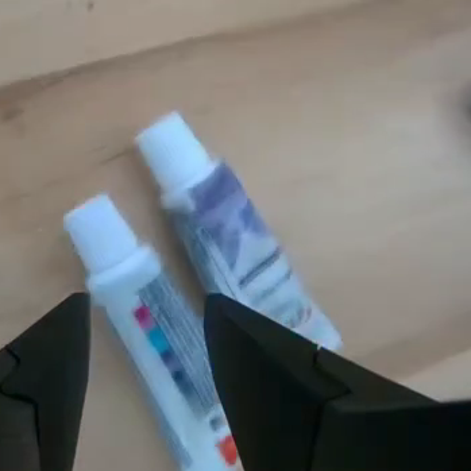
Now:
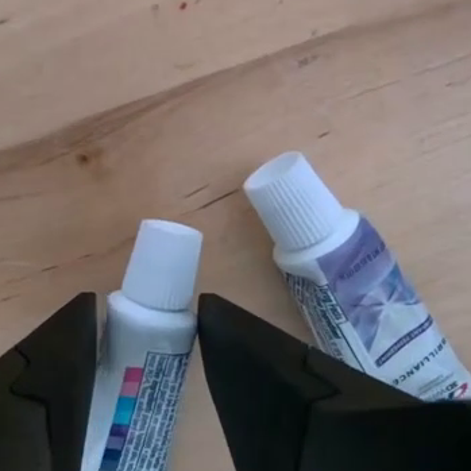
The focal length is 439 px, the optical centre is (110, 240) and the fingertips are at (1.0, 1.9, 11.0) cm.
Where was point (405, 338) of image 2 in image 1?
[262, 265]
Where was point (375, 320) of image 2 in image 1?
[236, 246]
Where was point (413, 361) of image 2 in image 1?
[269, 285]
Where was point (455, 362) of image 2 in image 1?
[300, 289]
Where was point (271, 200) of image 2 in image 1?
[155, 150]
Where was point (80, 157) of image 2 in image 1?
[4, 114]
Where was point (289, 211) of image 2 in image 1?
[168, 158]
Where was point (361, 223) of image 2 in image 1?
[221, 165]
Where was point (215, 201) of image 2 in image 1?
[113, 159]
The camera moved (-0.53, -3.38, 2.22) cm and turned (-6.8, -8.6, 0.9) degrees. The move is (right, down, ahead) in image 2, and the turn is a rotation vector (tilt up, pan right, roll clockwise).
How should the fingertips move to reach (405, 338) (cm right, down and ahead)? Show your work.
In image 1: (262, 265)
Lens distortion: small
With the camera's turn undone = (262, 265) rotated by (6.8, 8.6, -0.9) degrees = (341, 210)
Disparity in y = 210 - 338 = -128 px
Pixels from centre = 210 - 240 = -30 px
Depth = (focal length * move down - pixels from centre * move ahead) / disparity = (439 * (-3.38) - (-30) * 2.22) / (-128) = (-1483.82 - (-66.6)) / (-128) = -1417.22 / (-128) = 11.1 cm
Right of the camera = (x - centre x) * depth / focal length = (405 - 110) * 11.1 / 439 = 7.5 cm
Down from the camera = (y - centre y) * depth / focal length = (338 - 240) * 11.1 / 439 = 2.5 cm
Offset = (right, down, depth) - fingertips = (7.5, 2.5, 11.1) - (1.0, 1.9, 11.0) = (6.5, 0.6, 0.1) cm
Between the fingers? no
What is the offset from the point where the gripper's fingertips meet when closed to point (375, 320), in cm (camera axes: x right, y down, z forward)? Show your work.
In image 1: (236, 246)
Lens distortion: small
With the camera's turn undone = (236, 246) rotated by (6.8, 8.6, -0.9) degrees = (312, 190)
Disparity in y = 190 - 320 = -130 px
Pixels from centre = 190 - 240 = -50 px
Depth = (focal length * move down - pixels from centre * move ahead) / disparity = (439 * (-3.38) - (-50) * 2.22) / (-130) = (-1483.82 - (-111)) / (-130) = -1372.82 / (-130) = 10.6 cm
Right of the camera = (x - centre x) * depth / focal length = (375 - 110) * 10.6 / 439 = 6.4 cm
Down from the camera = (y - centre y) * depth / focal length = (320 - 240) * 10.6 / 439 = 1.9 cm
Offset = (right, down, depth) - fingertips = (6.4, 1.9, 10.6) - (1.0, 1.9, 11.0) = (5.4, 0.0, -0.4) cm
Between the fingers? no
